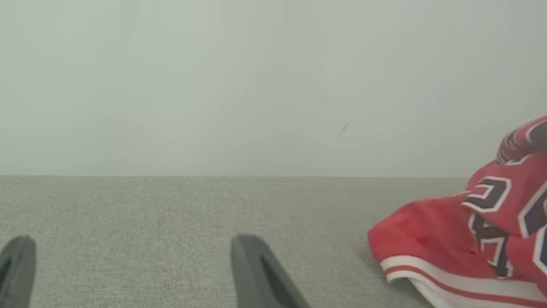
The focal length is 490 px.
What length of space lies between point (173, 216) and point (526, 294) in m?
0.220

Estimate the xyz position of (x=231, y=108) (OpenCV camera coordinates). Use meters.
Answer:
(-0.051, -0.056, 0.615)

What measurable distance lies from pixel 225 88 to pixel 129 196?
24.8 centimetres

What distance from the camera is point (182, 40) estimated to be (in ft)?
1.884

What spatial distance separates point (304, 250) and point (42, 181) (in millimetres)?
239

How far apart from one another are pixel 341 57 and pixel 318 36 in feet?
0.127

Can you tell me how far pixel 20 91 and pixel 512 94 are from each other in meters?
0.601

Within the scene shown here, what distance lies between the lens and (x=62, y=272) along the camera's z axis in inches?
10.85

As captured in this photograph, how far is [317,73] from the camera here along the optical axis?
2.077 ft

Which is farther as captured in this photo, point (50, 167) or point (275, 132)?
point (275, 132)

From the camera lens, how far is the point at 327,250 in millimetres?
347

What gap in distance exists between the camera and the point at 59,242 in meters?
0.309

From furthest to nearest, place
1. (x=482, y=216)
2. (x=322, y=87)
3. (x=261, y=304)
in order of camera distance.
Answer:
(x=322, y=87) → (x=482, y=216) → (x=261, y=304)

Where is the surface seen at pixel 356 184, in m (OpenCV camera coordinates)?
(0.073, 0.030, 0.481)

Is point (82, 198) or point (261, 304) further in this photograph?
point (82, 198)

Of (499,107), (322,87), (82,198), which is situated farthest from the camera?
(499,107)

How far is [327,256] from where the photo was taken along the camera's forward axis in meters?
0.339

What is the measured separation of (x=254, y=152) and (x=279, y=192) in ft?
0.692

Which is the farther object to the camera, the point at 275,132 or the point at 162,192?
the point at 275,132

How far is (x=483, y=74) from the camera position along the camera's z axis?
69.0cm

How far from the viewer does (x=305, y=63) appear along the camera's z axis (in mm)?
625

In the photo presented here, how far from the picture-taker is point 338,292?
0.301 metres

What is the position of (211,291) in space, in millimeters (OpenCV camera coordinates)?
(-34, 81, 282)
